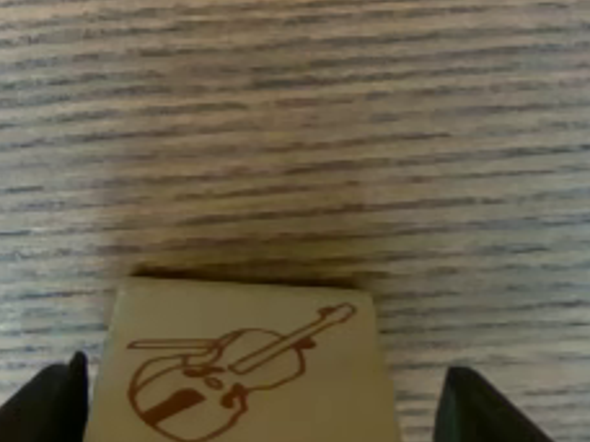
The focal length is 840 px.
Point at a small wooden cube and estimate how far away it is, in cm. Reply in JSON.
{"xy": [244, 435], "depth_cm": 8.3}
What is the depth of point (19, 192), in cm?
10.1
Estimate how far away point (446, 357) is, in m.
0.110
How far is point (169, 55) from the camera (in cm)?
9.5
